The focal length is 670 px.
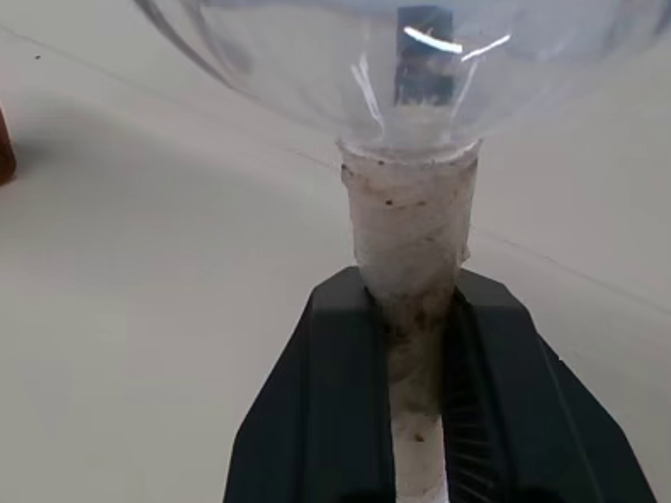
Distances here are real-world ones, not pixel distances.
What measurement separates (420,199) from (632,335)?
0.115m

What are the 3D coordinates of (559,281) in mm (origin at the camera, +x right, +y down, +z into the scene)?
(61, 8, 181)

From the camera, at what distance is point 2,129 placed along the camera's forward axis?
218mm

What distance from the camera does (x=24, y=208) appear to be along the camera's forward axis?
0.707 ft

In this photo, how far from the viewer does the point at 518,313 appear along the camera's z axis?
79 millimetres

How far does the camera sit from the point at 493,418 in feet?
0.215

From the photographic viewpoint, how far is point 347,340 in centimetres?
7.3

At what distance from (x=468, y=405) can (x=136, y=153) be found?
194 mm

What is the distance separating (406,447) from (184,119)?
0.195 meters

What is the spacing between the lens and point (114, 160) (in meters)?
0.236

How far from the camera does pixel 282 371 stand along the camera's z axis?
0.072 metres

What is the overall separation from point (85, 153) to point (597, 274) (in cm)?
17.7

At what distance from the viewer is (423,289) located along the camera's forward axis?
80 millimetres

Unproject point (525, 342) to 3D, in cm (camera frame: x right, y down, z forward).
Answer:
(2.1, 1.0, 7.4)

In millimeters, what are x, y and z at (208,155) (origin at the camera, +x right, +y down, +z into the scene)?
(-45, -34, 235)

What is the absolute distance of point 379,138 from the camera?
0.070 meters
